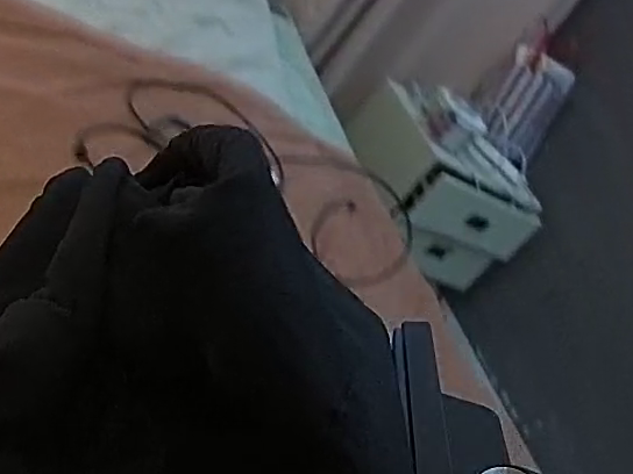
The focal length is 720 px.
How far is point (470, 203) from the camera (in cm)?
171.7
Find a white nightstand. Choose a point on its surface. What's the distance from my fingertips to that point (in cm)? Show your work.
Where the fingertips would meet: at (374, 335), depth ~ 13.1 cm
White nightstand: at (473, 210), depth ~ 174.0 cm
Forward = object depth - fingertip depth = 174.0 - 13.1 = 160.9 cm
Right of the fingertips ~ 23.9 cm
Down from the fingertips ~ 11.6 cm
Straight-line distance = sqrt(forward**2 + right**2 + down**2) = sqrt(160.9**2 + 23.9**2 + 11.6**2) = 163.1 cm
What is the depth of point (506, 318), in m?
1.822
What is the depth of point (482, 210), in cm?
174.9
